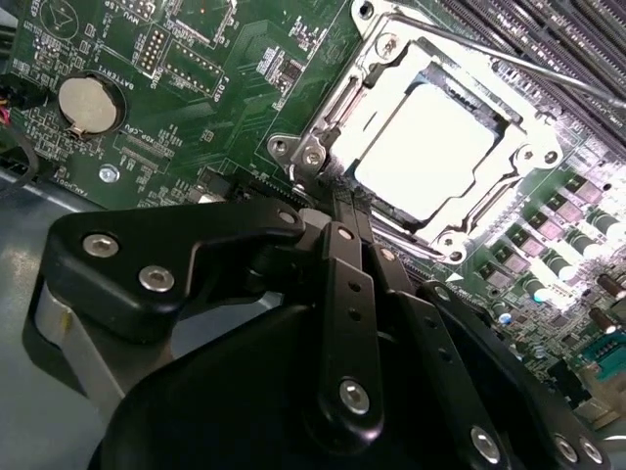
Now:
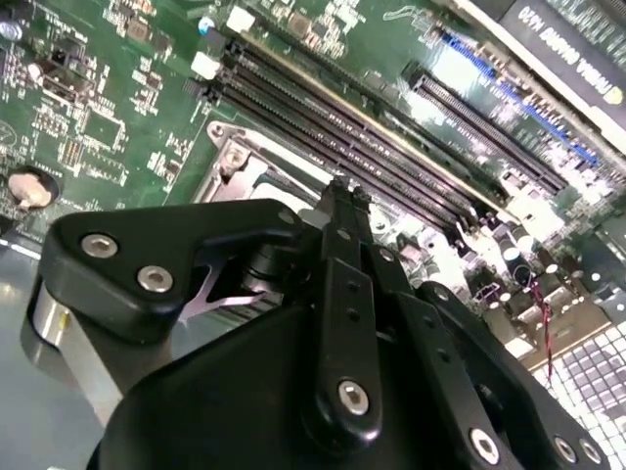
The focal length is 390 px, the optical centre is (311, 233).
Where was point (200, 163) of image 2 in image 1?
[330, 62]
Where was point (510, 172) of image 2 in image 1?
out of view
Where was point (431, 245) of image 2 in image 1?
[608, 186]
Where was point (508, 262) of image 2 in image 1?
out of view
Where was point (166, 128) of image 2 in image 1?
[294, 8]
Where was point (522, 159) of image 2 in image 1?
out of view
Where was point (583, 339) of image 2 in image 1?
out of view
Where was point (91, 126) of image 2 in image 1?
[188, 6]
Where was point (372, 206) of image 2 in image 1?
[547, 126]
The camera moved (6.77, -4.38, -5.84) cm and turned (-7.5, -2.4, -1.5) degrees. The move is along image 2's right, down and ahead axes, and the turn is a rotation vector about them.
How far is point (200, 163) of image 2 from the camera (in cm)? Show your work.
Match in image 1: (330, 62)
Lens distortion: small
Corrected for the turn = (330, 62) rotated by (7.5, 2.4, 1.5) degrees = (354, -3)
Shift in y = -3 − 163 = -166 px
Pixels from centre = -3 − 233 = -236 px
Depth = (focal length × move down − pixels from centre × move ahead) / shift = (390 × (-4.38) − (-236) × (-5.84)) / (-166) = (-1708.2 − 1378.24) / (-166) = -3086.44 / (-166) = 18.6 cm
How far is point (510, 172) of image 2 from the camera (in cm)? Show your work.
Match in image 1: out of view, so can't triangulate
Depth ≈ 18.4 cm
